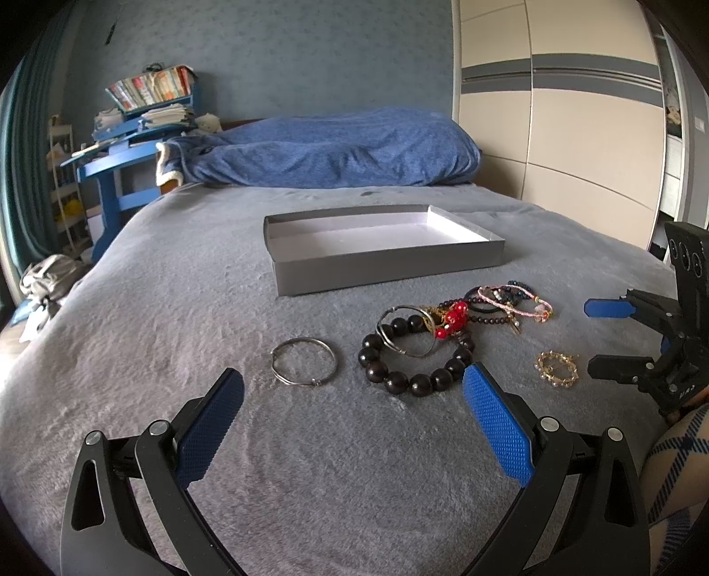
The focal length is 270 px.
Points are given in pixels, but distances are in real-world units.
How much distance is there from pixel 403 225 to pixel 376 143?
81.9 cm

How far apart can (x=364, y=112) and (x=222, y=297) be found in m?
1.368

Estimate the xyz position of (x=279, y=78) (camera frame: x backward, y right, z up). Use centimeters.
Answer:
(-133.0, -49.1, 140.4)

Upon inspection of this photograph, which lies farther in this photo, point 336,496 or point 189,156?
point 189,156

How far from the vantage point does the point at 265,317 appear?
0.746 ft

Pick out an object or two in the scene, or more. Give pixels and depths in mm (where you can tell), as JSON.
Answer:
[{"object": "wardrobe", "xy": [554, 111], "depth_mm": 963}, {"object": "empty grey box", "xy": [389, 269], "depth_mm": 277}, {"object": "silver bangle", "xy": [304, 367]}, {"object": "blue duvet", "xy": [337, 151], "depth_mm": 997}, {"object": "gold round hair clip", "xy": [556, 369], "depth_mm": 164}, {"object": "black bead bracelet", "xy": [414, 359]}]

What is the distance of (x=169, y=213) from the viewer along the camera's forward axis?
1.743ft

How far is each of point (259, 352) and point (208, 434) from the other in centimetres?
11.7

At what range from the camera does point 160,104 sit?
102.1cm

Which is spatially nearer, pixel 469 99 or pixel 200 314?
pixel 200 314

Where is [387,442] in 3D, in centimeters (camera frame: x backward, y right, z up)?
(-12.7, 1.7, -7.8)

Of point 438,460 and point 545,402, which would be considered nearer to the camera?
point 438,460

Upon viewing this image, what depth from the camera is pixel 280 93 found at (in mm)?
1385

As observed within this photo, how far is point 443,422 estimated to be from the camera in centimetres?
13.7

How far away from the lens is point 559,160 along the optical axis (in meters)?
1.057

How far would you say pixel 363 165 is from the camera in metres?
1.018

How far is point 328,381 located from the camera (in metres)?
0.167

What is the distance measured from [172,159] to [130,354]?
3.173 feet
